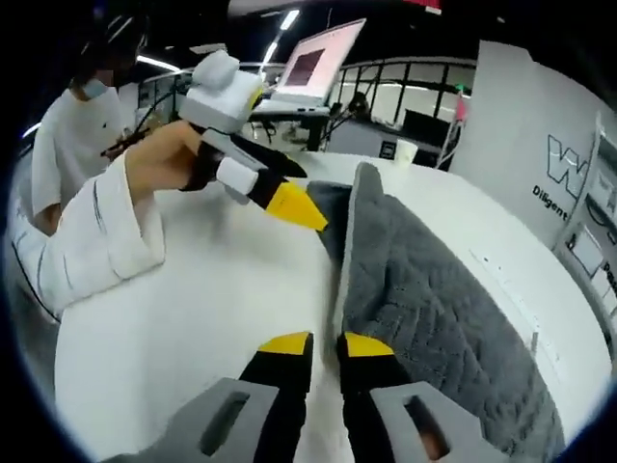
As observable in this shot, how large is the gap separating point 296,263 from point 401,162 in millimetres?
542

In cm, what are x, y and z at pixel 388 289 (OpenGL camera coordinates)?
(6.4, -4.6, -17.9)

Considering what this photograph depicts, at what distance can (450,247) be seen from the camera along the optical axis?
260 mm

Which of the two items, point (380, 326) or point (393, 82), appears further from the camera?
point (393, 82)

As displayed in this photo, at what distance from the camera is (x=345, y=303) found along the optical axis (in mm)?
154

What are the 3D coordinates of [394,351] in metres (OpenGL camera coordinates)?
(0.056, -0.083, -0.129)

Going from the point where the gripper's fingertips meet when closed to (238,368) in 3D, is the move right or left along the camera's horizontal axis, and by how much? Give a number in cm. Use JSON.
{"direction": "left", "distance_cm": 6.5}

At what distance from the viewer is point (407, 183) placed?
1.490 feet

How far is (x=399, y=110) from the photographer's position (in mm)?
3484

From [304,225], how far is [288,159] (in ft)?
0.483

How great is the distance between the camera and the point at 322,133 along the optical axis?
0.567 metres

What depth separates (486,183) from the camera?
1762 mm

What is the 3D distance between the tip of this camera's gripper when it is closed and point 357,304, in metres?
0.037

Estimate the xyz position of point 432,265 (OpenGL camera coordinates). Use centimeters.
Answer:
(13.4, -3.0, -21.6)

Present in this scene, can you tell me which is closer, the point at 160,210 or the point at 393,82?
the point at 160,210

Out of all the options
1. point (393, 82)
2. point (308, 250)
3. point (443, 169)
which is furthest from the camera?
point (393, 82)

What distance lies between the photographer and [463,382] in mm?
103

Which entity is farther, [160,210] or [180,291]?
[160,210]

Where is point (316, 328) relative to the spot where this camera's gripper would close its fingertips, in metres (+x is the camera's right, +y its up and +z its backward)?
(-0.013, -0.011, -0.017)

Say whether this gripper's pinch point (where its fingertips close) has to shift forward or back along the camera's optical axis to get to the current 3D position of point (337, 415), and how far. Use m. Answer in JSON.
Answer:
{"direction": "back", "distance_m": 0.035}

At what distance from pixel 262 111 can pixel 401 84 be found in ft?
15.188

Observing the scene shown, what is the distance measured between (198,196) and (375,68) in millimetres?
5682

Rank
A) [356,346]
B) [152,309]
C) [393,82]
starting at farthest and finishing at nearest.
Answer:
[393,82], [152,309], [356,346]

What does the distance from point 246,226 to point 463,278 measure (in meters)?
0.273

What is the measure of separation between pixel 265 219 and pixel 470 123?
9.121 ft

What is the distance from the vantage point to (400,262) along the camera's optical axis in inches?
8.31

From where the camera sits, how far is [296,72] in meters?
0.430
